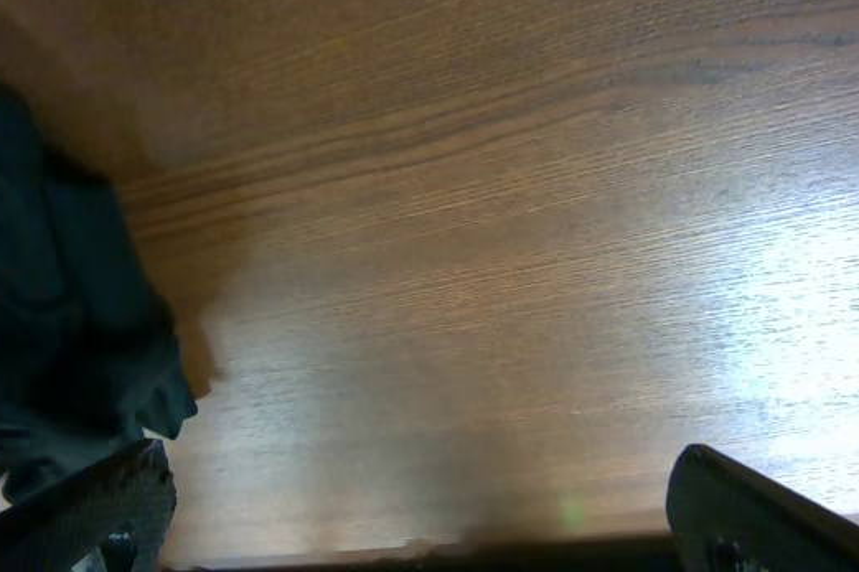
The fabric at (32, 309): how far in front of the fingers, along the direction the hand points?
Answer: That'd be 203 mm.
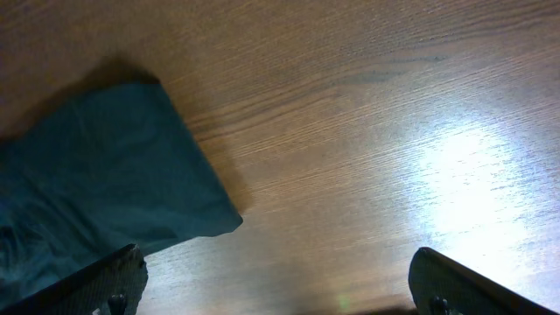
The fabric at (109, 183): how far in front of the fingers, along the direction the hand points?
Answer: That'd be 191 mm.
